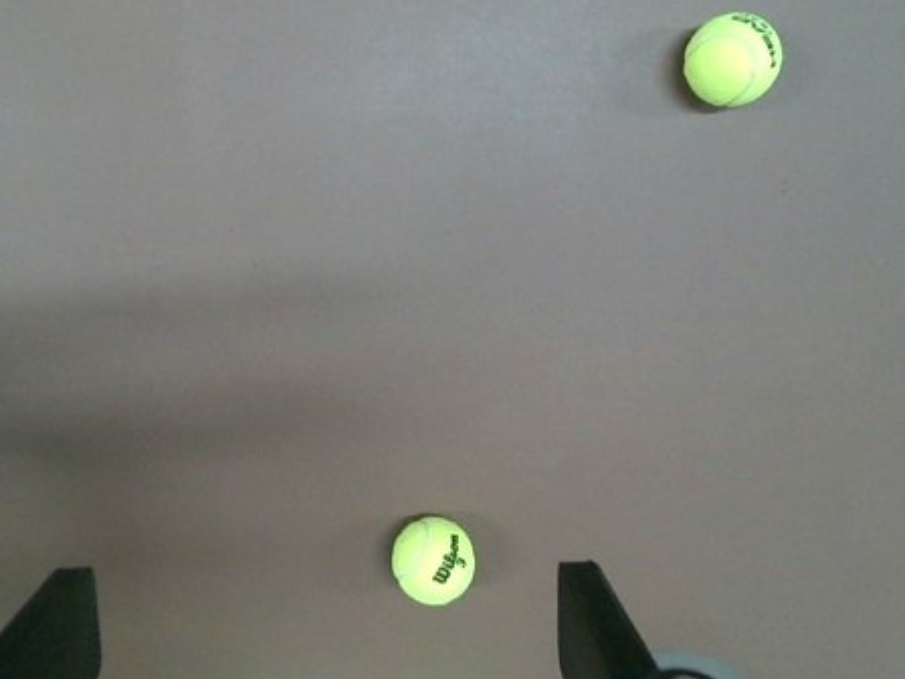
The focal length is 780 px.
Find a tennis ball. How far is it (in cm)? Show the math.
Pixel: (732, 53)
Endpoints: (733, 13), (733, 106)
Apparent size = 106 − 13 = 93 px
True size ≈ 6.5 cm
Distance from the camera = focal length × true size / apparent size = 780 × 6.5 / 93 = 54.5 cm
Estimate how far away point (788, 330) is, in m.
0.645
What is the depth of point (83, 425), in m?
0.661
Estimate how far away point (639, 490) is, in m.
0.670
